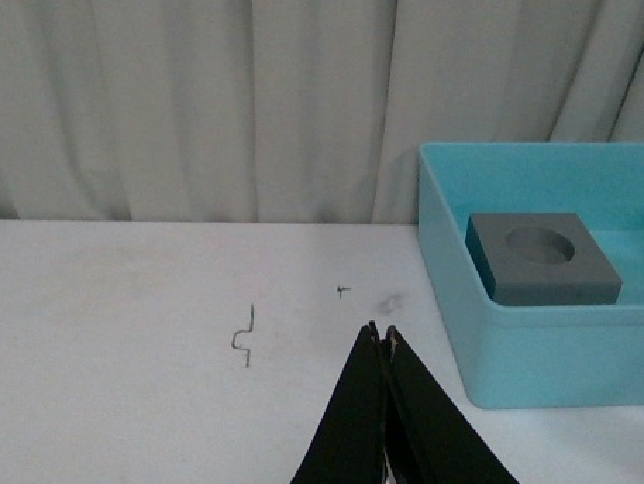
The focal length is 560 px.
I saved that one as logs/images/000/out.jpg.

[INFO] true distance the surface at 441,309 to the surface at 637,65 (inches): 11
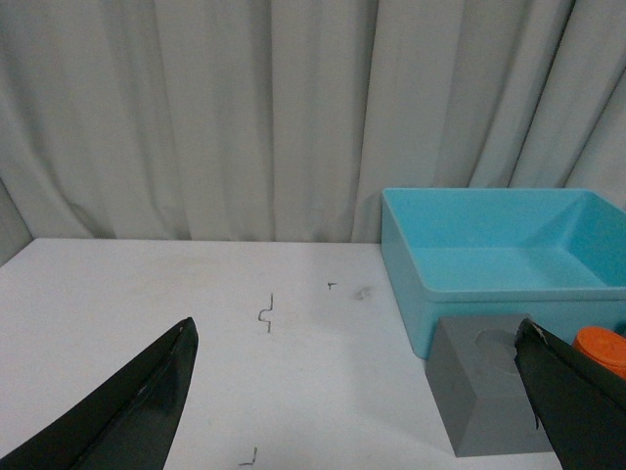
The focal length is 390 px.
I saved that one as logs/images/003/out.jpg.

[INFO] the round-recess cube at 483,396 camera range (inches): 11
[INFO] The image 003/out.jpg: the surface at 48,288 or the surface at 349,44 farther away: surface at 48,288
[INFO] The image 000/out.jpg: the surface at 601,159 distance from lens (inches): 21
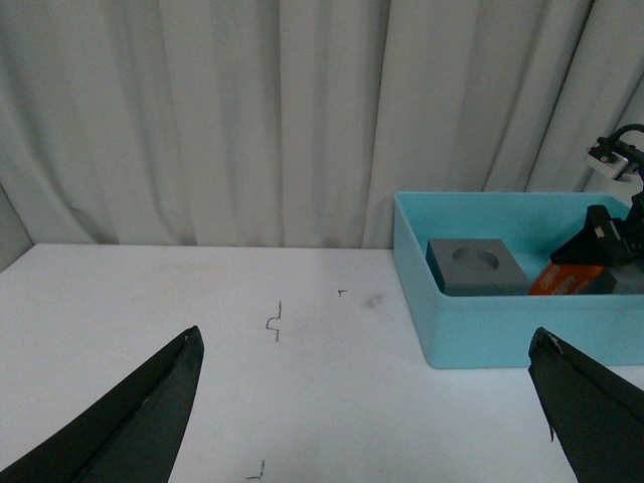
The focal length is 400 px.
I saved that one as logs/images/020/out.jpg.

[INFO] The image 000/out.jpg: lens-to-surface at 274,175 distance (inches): 22
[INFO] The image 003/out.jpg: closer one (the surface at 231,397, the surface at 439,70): surface at 231,397
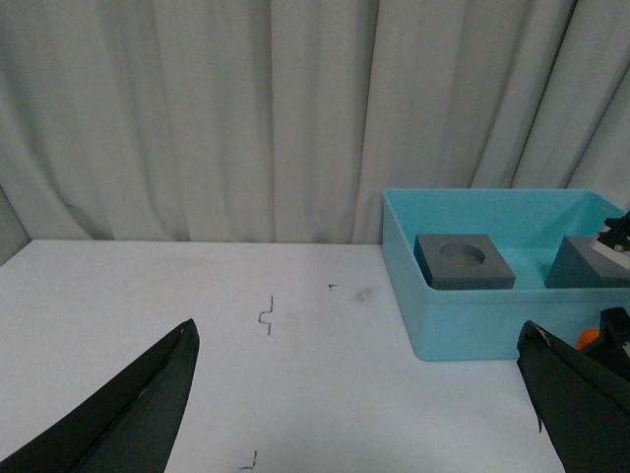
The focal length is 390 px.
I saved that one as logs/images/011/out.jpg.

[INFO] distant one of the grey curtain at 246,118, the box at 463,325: grey curtain
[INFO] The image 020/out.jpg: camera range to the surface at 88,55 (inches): 18
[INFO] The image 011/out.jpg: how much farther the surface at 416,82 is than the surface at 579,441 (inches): 15
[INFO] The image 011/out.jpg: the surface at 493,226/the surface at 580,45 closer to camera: surface at 580,45
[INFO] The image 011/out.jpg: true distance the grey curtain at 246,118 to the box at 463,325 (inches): 14
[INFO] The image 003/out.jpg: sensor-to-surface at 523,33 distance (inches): 18
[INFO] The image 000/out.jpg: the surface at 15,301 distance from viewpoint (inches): 20
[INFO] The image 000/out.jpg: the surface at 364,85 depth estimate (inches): 20
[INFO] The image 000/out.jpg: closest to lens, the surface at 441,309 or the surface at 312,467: surface at 312,467
